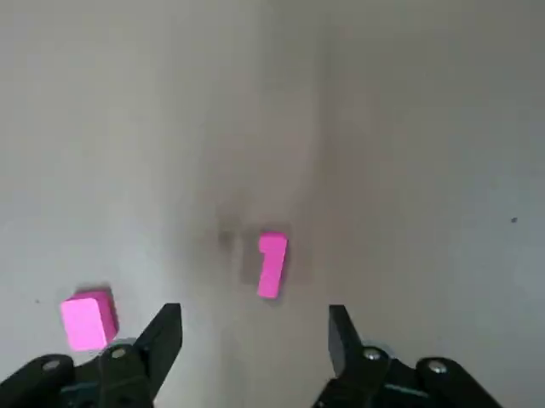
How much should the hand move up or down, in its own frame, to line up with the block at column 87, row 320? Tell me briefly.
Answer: Shift 2.2 cm down.
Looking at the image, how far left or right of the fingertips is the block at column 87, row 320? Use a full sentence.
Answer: I need to move sideways to line up with the block at column 87, row 320, and the move is 10.5 cm left.
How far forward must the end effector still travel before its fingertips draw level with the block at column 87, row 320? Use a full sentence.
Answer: The remaining forward travel before the fingers are even with the block at column 87, row 320 is 3.7 cm.
